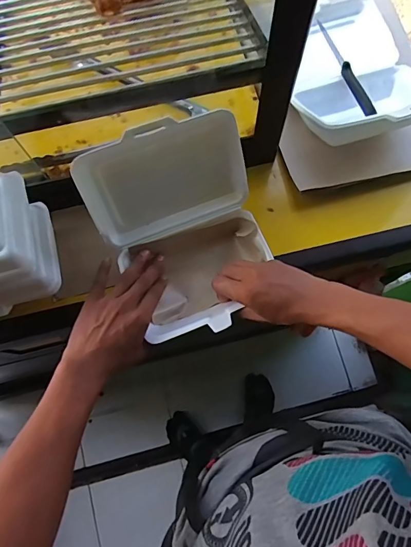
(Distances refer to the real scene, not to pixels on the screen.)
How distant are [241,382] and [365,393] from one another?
1.281ft

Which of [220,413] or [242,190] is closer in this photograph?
[242,190]

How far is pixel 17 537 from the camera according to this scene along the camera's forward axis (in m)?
0.307

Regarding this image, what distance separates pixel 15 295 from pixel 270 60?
38.9 cm

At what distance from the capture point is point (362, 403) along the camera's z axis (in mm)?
1270

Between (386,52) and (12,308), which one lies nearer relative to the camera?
(12,308)

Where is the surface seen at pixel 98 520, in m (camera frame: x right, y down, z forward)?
(-0.320, 0.737, 1.200)

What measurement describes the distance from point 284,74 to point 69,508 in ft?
4.116

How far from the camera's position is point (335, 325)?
42.2cm

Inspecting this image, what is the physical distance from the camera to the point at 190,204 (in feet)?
1.710

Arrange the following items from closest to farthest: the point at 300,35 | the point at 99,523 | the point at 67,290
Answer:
the point at 300,35, the point at 67,290, the point at 99,523

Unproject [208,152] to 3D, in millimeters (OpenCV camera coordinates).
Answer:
(4, -144, 476)

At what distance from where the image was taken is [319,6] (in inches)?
23.99

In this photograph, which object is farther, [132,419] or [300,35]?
[132,419]

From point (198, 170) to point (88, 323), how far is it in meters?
0.224

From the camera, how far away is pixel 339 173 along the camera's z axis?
1.835ft

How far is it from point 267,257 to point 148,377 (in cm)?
88.4

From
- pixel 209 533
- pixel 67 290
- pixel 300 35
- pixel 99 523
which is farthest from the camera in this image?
pixel 99 523

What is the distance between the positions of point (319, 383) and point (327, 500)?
105.7 centimetres

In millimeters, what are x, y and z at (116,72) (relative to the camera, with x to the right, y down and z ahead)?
(-129, -294, 587)

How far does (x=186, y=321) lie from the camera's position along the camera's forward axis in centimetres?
48.9

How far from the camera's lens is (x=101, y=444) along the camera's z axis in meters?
1.254

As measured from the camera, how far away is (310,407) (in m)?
1.287
